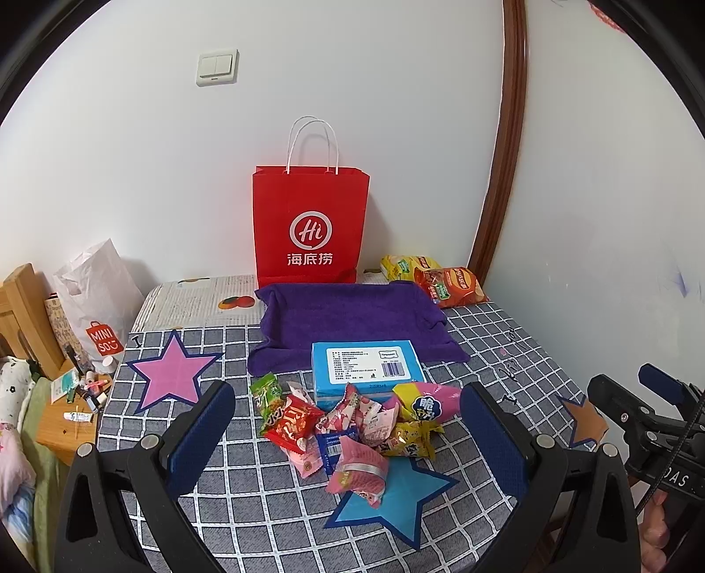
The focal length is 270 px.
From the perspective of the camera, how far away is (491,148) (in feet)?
2.116

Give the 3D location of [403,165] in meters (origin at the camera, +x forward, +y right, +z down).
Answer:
(0.618, 0.143, -0.360)

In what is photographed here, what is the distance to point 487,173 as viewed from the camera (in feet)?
2.272

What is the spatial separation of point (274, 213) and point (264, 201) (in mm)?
32

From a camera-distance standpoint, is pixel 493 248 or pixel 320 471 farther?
pixel 493 248

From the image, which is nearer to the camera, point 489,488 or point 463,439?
point 489,488

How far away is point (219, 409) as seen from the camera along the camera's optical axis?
0.295ft

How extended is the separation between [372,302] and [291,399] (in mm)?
316

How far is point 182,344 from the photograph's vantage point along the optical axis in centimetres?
42.7

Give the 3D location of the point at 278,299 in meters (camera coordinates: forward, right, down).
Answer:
(0.541, -0.141, -0.015)

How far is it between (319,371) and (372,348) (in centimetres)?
9.2

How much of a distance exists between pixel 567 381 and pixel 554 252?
353mm

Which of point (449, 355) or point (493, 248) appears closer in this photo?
point (449, 355)

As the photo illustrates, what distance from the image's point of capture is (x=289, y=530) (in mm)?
217

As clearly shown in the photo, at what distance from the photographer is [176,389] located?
0.353 meters

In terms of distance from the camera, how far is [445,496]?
0.868 ft

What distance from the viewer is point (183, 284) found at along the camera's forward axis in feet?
1.915
